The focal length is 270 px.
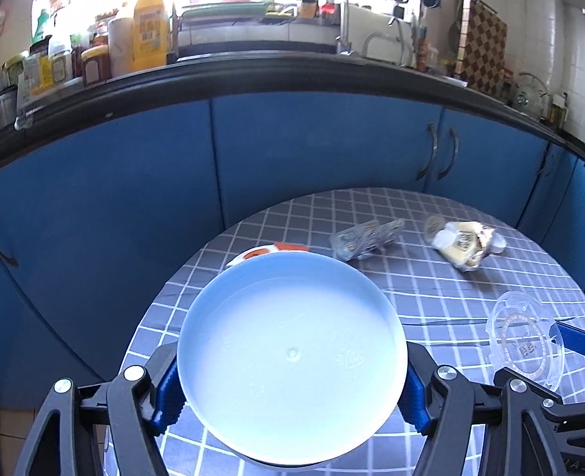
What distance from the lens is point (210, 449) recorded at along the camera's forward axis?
0.123 m

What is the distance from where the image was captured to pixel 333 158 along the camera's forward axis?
14.16 inches

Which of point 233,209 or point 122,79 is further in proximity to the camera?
point 233,209

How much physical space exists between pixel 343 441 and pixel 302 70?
0.330 m

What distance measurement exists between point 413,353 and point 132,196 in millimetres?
321

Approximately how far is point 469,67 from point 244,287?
1.217 metres

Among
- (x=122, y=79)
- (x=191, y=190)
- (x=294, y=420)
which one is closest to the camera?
(x=294, y=420)

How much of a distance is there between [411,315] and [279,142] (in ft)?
0.800

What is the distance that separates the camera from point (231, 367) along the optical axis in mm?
71

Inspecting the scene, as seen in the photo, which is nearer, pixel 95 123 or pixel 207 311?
pixel 207 311

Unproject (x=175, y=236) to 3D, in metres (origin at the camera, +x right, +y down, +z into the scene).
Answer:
(-0.157, -0.003, 0.338)

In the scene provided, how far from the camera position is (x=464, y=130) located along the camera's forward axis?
0.418 meters

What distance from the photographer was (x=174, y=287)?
0.746ft

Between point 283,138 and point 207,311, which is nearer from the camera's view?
point 207,311

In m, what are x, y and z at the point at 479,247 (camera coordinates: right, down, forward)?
(0.195, 0.006, 0.234)

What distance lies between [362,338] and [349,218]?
257 mm

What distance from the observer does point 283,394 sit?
66 millimetres

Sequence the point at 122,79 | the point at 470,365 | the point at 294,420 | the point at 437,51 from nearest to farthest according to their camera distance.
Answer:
the point at 294,420 < the point at 470,365 < the point at 122,79 < the point at 437,51

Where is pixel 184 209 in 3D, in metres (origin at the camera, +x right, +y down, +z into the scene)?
(-0.136, -0.038, 0.321)

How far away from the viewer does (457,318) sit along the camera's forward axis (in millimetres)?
207

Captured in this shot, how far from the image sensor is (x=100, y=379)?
44.3 cm

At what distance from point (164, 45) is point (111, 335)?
606 mm

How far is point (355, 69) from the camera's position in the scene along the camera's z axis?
295mm
